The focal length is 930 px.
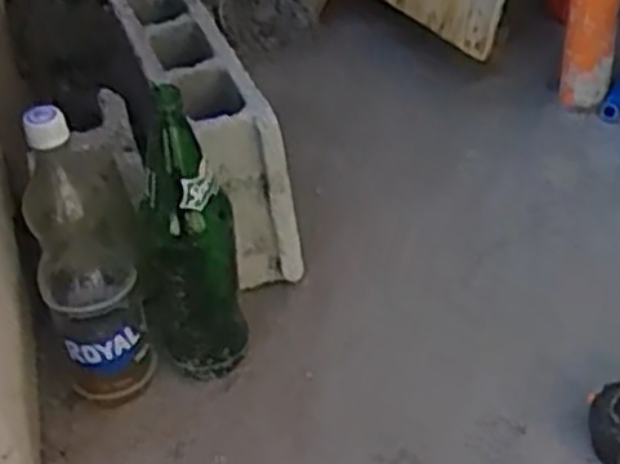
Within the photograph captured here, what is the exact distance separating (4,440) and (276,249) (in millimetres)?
365

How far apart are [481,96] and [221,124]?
50.3cm

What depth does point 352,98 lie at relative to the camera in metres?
1.319

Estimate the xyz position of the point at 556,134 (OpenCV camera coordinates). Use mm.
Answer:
(308, -122, 1170)

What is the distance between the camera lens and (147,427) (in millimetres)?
848

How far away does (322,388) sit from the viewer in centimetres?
87.1

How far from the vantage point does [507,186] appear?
1.105 m

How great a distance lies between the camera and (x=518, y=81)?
126.8 centimetres

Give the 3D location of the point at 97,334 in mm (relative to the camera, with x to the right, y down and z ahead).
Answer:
(-189, 91, 820)

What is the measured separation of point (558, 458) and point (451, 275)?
0.249 meters

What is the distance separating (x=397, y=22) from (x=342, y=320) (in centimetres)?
62.9

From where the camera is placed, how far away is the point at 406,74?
134.1 cm

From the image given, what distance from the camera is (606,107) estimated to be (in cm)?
119.4

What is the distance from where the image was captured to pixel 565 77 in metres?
1.207

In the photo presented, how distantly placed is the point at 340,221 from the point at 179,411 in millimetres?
316

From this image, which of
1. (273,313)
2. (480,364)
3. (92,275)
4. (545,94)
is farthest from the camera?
(545,94)

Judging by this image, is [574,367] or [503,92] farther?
[503,92]

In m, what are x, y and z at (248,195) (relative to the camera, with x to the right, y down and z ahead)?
(-0.061, -0.036, 0.913)

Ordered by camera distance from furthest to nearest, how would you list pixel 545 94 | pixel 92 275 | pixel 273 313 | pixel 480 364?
1. pixel 545 94
2. pixel 273 313
3. pixel 480 364
4. pixel 92 275

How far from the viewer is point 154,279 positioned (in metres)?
0.818

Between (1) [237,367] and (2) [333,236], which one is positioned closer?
(1) [237,367]

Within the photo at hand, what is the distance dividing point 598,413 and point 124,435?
0.419 meters

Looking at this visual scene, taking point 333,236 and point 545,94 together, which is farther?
point 545,94
